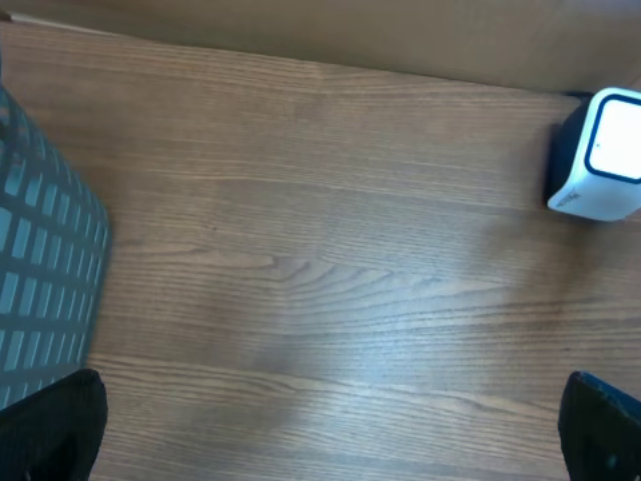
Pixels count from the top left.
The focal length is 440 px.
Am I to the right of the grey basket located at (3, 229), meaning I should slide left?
Yes.

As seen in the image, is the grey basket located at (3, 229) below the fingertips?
No.

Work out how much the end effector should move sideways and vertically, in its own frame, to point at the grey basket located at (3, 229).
It's 0.208m left and 0.041m down.

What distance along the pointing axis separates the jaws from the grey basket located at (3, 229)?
Around 0.179m forward.

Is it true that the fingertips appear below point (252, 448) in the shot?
No.

